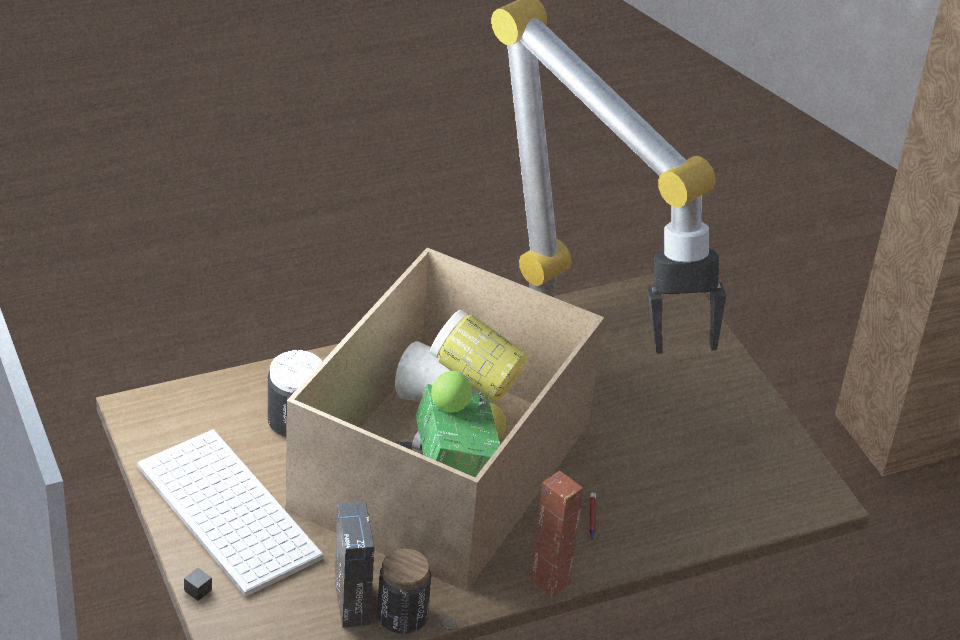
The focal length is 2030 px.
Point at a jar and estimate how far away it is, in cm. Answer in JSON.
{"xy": [404, 591], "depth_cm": 274.3}
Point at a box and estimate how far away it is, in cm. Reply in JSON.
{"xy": [457, 434], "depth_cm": 289.8}
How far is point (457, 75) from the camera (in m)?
5.508
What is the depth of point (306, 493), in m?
2.916
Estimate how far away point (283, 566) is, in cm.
286.1
